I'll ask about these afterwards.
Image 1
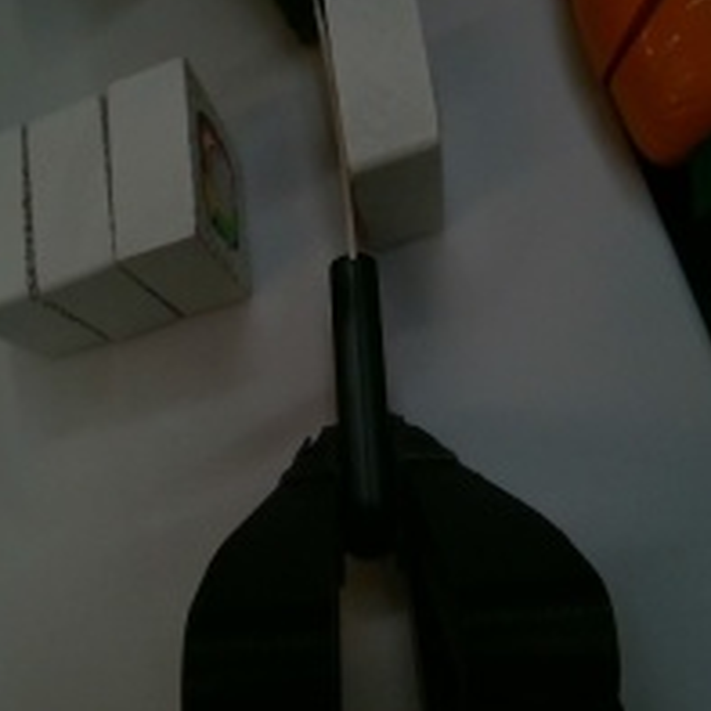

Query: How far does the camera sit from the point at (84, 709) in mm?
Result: 150 mm
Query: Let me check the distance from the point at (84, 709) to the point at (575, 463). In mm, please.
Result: 138 mm
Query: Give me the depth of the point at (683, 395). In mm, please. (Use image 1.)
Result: 135 mm
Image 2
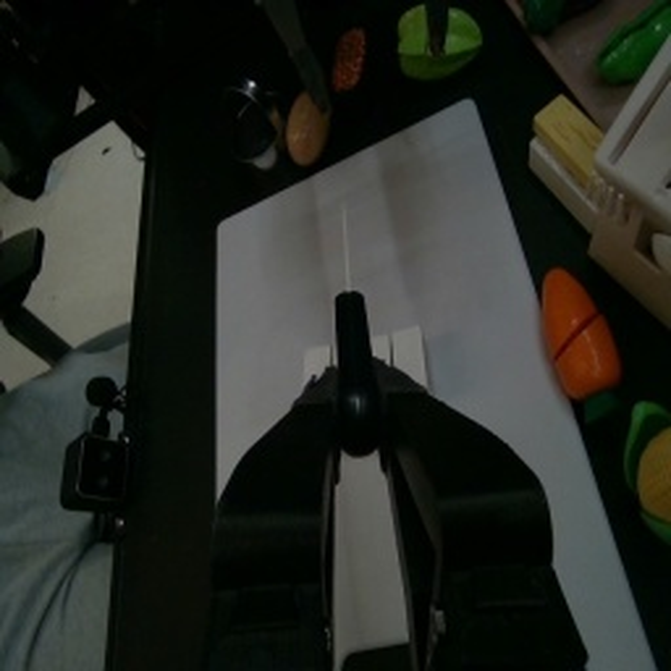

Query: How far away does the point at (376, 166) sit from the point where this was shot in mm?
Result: 378 mm
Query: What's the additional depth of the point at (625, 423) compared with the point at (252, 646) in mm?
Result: 178 mm
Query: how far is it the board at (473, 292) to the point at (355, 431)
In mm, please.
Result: 217 mm
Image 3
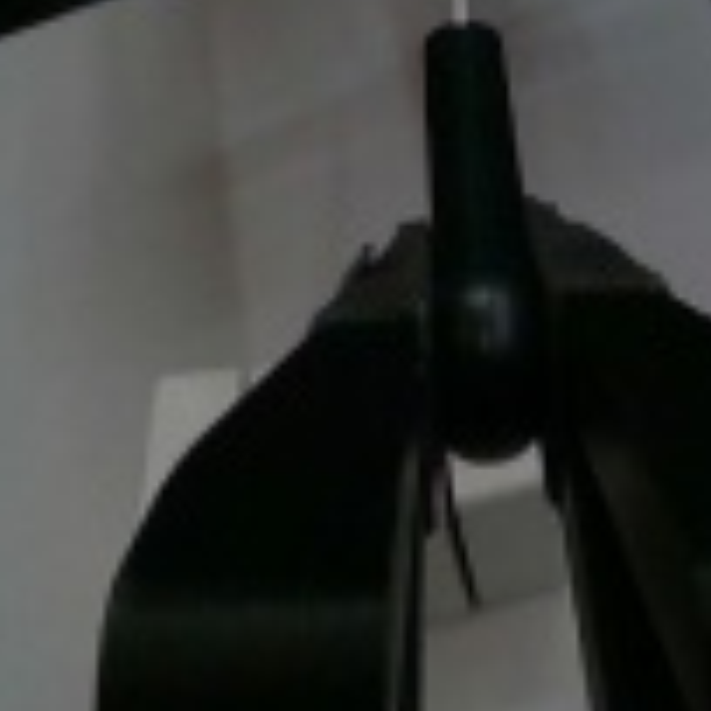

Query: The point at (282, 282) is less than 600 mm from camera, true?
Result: Yes
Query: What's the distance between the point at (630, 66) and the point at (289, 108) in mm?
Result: 106 mm
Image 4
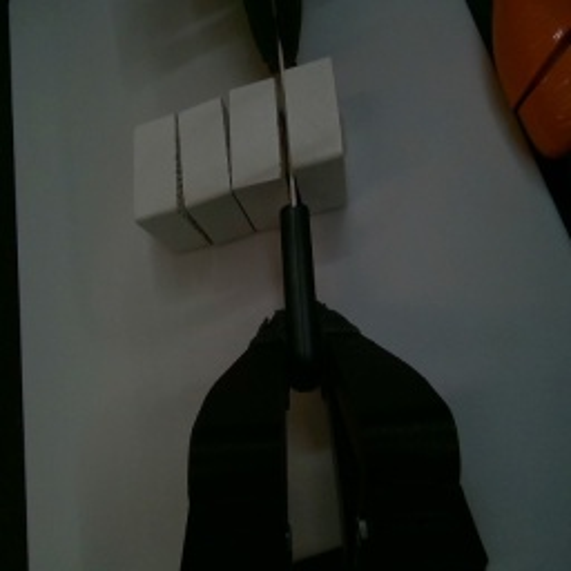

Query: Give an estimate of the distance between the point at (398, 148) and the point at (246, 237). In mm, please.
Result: 80 mm
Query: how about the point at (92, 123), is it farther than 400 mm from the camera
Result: No
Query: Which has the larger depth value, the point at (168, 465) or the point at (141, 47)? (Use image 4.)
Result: The point at (141, 47)
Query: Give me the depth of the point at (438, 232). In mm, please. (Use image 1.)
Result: 153 mm
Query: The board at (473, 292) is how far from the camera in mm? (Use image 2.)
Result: 306 mm
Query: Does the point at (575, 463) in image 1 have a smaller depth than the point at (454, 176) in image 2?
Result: Yes
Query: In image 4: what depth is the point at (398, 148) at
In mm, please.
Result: 165 mm
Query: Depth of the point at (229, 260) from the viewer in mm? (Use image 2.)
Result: 419 mm
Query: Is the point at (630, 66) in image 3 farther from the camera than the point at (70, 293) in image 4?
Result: Yes
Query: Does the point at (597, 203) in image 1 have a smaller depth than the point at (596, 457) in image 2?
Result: Yes
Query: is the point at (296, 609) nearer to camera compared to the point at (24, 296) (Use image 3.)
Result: Yes
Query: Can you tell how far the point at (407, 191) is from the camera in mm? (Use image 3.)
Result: 315 mm
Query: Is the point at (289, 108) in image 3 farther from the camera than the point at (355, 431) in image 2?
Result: Yes
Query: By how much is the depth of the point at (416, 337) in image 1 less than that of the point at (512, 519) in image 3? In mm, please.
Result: 91 mm
